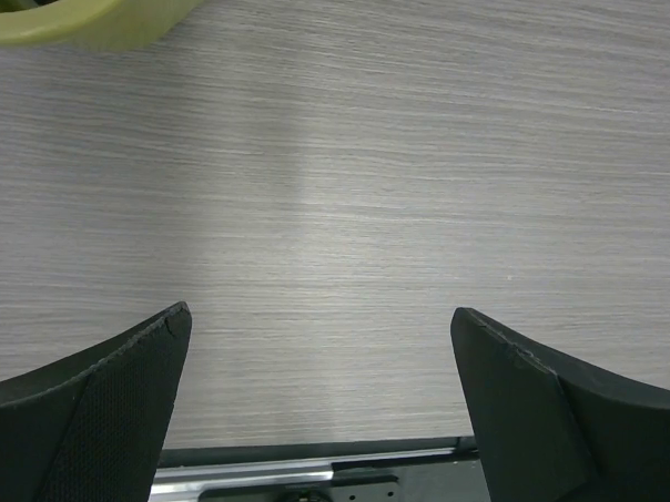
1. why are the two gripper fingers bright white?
they aren't white, both gripper fingers are dark, close to black.
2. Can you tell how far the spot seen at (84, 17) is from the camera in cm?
15.9 cm.
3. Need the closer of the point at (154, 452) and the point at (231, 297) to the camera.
The point at (154, 452).
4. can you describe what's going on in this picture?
the camera looks down at a mostly empty grey wood-grain surface, with two dark gripper fingers reaching in from the lower corners. part of a yellow-green, curved-rim object shows at the top left. along the bottom, past the edge of the surface, there's a shiny metal strip and some dark hardware.
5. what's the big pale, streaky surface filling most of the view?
it looks like a tabletop or board with a grey wood-grain finish.
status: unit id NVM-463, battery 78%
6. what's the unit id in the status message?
the unit id is NVM-463.
